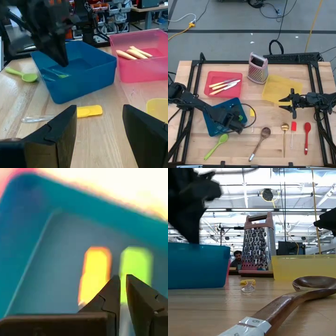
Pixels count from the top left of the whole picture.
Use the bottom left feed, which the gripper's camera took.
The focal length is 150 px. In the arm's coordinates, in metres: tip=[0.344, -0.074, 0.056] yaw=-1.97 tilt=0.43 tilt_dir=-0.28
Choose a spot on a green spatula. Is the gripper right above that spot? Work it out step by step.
Green spatula: at (136, 263)
Going straight down, the gripper lands at: (119, 274)
Gap right in the picture ≈ 0.020 m
Gap up in the picture ≈ 0.013 m
Picture right, in the arm's axes = (cos(yaw), sin(yaw)) = (cos(-1.97), sin(-1.97)) = (-0.389, -0.921)
Picture up, in the arm's axes = (-sin(yaw), cos(yaw)) = (0.921, -0.389)
Move = gap right × picture right + gap up × picture up = 0.020 × (-0.389, -0.921) + 0.013 × (0.921, -0.389) = (0.004, -0.023) m
New position = tip + move = (0.344, -0.074) + (0.004, -0.023) = (0.348, -0.097) m
Length of the move = √(0.004² + (-0.023)²) = 0.023 m
Lined up (within 0.02 m)? 0.023 ≥ 0.02, so no
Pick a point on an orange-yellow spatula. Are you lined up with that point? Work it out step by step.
Orange-yellow spatula: at (94, 273)
Going straight down, the gripper lands at: (119, 274)
Gap right in the picture ≈ -0.027 m
Gap up in the picture ≈ 0.003 m
Picture right, in the arm's axes = (cos(yaw), sin(yaw)) = (cos(-1.97), sin(-1.97)) = (-0.389, -0.921)
Picture up, in the arm's axes = (-sin(yaw), cos(yaw)) = (0.921, -0.389)
Move = gap right × picture right + gap up × picture up = -0.027 × (-0.389, -0.921) + 0.003 × (0.921, -0.389) = (0.013, 0.024) m
New position = tip + move = (0.344, -0.074) + (0.013, 0.024) = (0.357, -0.050) m
Length of the move = √(0.013² + 0.024²) = 0.027 m
Lined up (within 0.02 m)? 0.027 ≥ 0.02, so no
